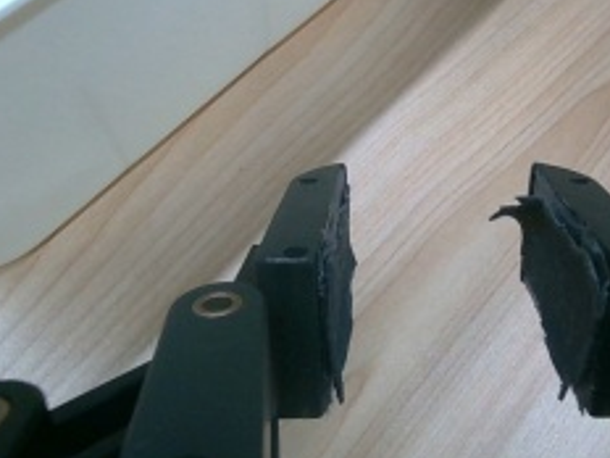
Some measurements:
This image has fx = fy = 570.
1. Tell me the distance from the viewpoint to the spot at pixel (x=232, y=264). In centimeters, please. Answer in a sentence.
The range from the camera to the spot at pixel (x=232, y=264) is 16.8 centimeters.
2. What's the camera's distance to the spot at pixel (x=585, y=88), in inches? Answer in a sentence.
The distance from the camera to the spot at pixel (x=585, y=88) is 7.5 inches.
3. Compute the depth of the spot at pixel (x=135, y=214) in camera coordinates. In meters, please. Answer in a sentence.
Looking through the camera, the spot at pixel (x=135, y=214) is about 0.174 meters away.
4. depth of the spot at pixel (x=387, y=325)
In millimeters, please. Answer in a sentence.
From the viewpoint of this photo, the spot at pixel (x=387, y=325) is 161 millimeters away.
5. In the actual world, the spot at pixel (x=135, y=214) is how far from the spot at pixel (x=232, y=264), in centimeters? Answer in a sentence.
Measured in 3D, the distance from the spot at pixel (x=135, y=214) to the spot at pixel (x=232, y=264) is 3.2 centimeters.
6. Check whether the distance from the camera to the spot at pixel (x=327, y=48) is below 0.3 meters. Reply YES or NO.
YES
